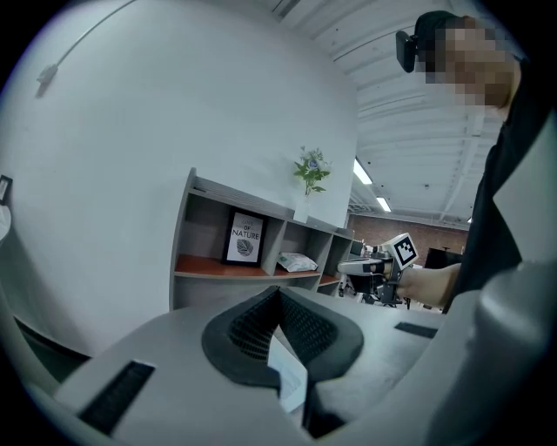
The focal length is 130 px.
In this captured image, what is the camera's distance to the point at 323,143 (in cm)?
69.6

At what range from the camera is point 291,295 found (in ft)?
0.30

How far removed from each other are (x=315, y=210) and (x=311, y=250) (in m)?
0.23

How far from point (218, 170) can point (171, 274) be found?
36.0cm

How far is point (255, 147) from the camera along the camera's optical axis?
0.48 meters

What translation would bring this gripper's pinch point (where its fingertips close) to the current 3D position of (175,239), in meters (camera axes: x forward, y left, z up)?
(0.161, 0.255, 0.016)

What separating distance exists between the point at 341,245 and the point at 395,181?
10.206 ft

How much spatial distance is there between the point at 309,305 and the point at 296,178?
613mm

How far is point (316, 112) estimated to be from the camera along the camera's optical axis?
25.11 inches

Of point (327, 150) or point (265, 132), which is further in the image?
point (327, 150)

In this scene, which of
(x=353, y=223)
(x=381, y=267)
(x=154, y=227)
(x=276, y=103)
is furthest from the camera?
(x=353, y=223)

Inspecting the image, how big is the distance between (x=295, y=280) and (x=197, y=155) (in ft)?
2.49

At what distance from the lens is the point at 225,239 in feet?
1.46

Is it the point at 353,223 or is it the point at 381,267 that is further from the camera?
the point at 353,223

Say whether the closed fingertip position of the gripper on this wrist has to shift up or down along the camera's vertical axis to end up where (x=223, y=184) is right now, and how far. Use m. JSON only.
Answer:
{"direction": "up", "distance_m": 0.194}

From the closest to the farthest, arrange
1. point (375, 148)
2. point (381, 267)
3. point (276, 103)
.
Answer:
point (381, 267) < point (276, 103) < point (375, 148)

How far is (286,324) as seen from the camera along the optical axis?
0.296 ft

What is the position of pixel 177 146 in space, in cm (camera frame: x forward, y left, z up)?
(33.3, 32.9, 25.2)

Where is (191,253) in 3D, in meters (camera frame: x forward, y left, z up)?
(0.407, 0.299, -0.106)

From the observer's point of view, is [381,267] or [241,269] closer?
[381,267]

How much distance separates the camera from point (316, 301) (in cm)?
8.2

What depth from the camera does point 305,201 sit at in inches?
23.11

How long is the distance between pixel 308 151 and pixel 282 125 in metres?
0.19

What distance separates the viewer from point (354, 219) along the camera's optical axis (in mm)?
5144

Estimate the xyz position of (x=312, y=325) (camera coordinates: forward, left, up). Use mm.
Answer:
(67, -22, -62)

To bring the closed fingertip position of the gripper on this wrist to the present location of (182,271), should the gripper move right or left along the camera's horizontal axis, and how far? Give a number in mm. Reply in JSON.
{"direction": "left", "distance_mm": 261}

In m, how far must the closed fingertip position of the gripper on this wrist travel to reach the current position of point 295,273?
0.47
